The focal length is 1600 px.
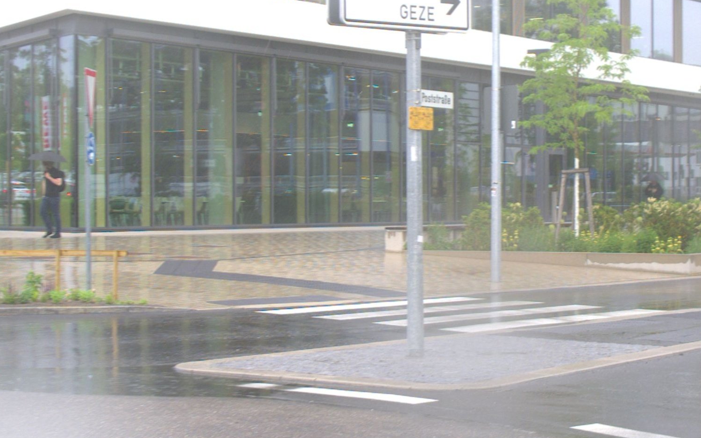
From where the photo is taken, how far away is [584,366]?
13934 mm

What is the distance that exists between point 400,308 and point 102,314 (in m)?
4.14

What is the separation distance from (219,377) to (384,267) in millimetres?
13614

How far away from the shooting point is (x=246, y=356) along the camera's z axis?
48.0ft

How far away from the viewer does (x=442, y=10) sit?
14341 mm

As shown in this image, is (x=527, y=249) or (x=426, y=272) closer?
(x=426, y=272)

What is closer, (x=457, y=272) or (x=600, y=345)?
(x=600, y=345)

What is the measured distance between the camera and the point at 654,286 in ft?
94.4

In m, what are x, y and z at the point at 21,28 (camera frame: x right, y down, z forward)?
(-8.34, -4.78, 40.39)

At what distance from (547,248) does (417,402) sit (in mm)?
19360

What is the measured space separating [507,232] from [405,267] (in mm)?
4925

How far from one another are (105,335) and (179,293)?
1.92 m

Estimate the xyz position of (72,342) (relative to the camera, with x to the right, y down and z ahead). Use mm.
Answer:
(-3569, 1569, 20526)

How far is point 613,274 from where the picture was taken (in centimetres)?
2767

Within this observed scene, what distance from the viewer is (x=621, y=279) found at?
95.3 ft

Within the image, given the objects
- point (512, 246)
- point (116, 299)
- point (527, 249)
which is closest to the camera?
point (116, 299)

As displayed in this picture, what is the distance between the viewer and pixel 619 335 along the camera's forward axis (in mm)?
16936

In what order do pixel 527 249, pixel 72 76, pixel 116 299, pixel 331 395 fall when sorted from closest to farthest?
1. pixel 331 395
2. pixel 116 299
3. pixel 527 249
4. pixel 72 76

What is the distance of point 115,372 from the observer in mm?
20174

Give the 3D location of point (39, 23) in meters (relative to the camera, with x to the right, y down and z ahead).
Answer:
(-7.67, -4.79, 39.29)

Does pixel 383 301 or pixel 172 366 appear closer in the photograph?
pixel 172 366

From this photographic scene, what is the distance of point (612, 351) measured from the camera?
50.0ft

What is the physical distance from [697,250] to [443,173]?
21.0m
